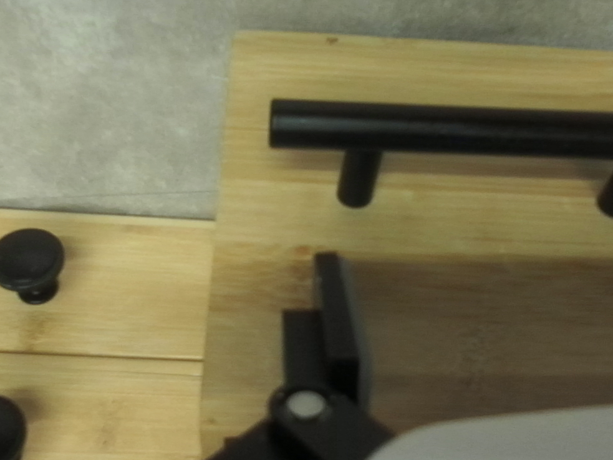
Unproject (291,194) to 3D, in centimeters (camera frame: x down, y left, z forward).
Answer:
(-0.9, 0.4, 18.0)

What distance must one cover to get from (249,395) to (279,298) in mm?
26

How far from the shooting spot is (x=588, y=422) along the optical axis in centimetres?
8.1

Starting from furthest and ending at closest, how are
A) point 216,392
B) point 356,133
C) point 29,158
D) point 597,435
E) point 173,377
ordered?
point 29,158 > point 173,377 > point 356,133 > point 216,392 > point 597,435

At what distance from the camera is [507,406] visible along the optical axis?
14.7 cm

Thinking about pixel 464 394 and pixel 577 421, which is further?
pixel 464 394

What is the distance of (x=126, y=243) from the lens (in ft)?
1.012

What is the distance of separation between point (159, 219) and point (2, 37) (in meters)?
0.105

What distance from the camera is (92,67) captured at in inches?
10.34

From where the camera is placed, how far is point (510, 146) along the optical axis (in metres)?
0.168

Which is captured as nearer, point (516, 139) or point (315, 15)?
point (516, 139)

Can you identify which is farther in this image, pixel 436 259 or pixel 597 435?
pixel 436 259

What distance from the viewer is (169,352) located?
27.4 cm

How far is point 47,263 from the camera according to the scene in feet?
0.901

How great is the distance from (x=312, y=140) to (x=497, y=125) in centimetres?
4.6

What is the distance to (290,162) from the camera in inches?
7.34

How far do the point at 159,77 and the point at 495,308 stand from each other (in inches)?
6.51

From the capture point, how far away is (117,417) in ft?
0.831

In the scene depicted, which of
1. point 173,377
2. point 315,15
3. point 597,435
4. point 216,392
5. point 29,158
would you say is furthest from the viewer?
point 29,158

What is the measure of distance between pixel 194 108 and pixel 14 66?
7.1 centimetres

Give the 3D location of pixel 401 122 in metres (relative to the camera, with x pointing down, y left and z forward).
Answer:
(-0.026, -0.023, 0.164)

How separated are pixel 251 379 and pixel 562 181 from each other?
4.13 inches

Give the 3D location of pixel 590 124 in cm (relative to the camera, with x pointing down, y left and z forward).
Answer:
(-2.6, -6.9, 16.8)
